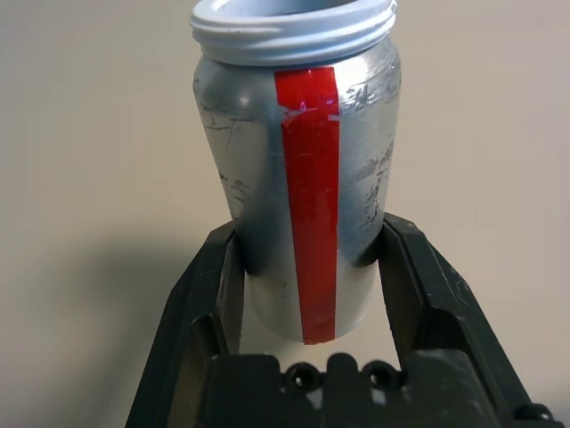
distance from the surface at column 413, row 181 to the surface at column 124, row 360 is roughly 16.6 centimetres
distance from the surface at column 69, row 208 to the surface at column 520, row 290 is roughly 22.3 centimetres
distance from the surface at column 147, row 385 to the surface at column 200, row 20 is roughly 7.1 centimetres
Comparing the surface at column 69, row 208 with the surface at column 520, row 290, the object at greater depth is the surface at column 69, row 208.
Comparing how far the surface at column 124, row 360 and the surface at column 413, row 181 are from the camera, the nearer is the surface at column 124, row 360.
